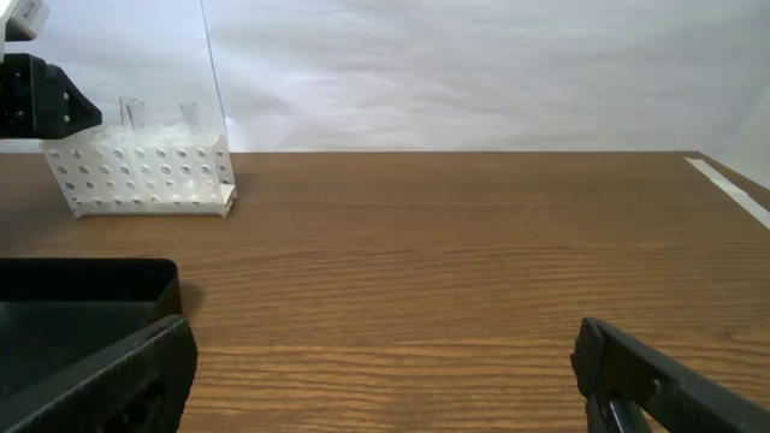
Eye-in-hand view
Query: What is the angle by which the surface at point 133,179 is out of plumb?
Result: approximately 0°
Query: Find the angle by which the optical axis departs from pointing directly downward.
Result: approximately 57°
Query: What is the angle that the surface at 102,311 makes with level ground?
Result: approximately 2°
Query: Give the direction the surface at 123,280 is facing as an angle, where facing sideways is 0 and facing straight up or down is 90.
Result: approximately 6°
